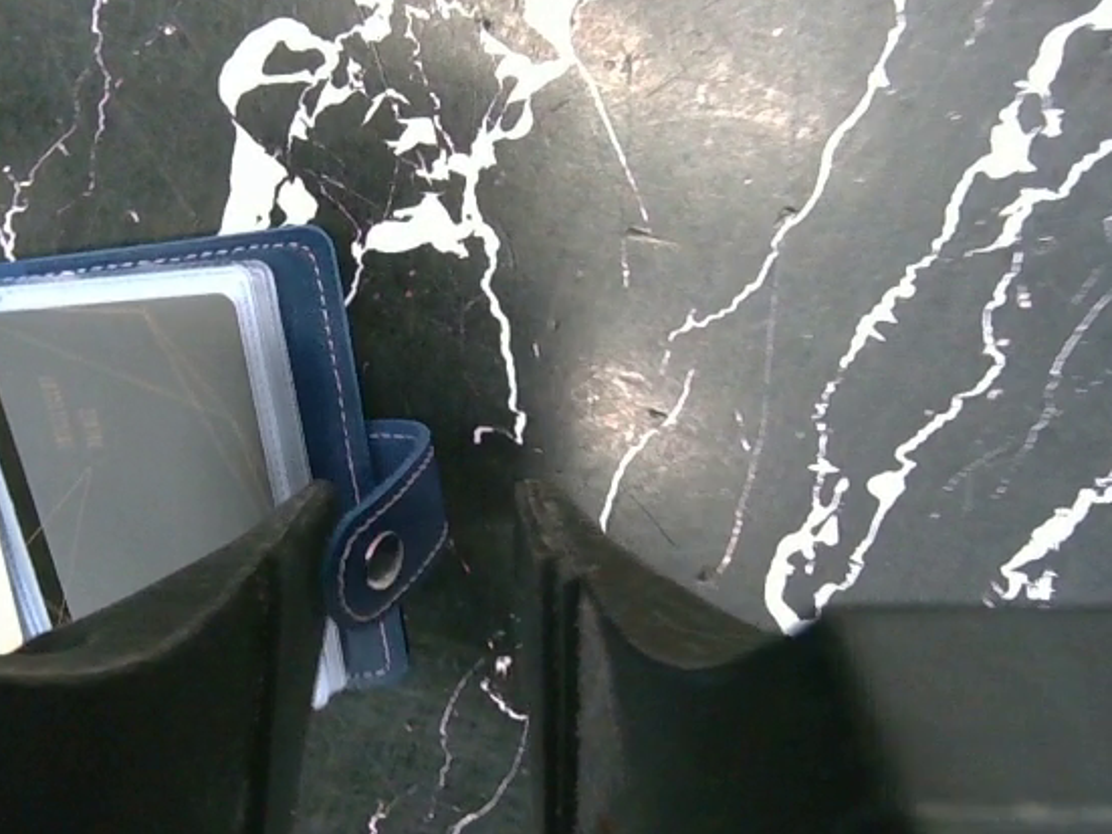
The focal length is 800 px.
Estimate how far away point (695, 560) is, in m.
0.175
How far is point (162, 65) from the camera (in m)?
0.140
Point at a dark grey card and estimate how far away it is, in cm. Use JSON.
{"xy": [118, 406], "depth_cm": 14.9}
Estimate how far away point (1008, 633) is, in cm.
3.4
